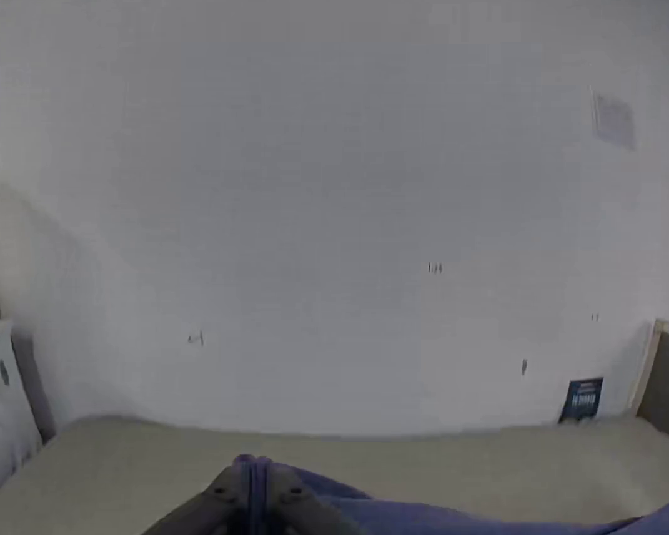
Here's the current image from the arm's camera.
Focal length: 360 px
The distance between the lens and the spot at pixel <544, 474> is 78.0cm.
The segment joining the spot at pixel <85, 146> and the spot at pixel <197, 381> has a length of 71.8cm.
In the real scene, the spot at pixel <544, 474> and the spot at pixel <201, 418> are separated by 100.8cm, point to point.
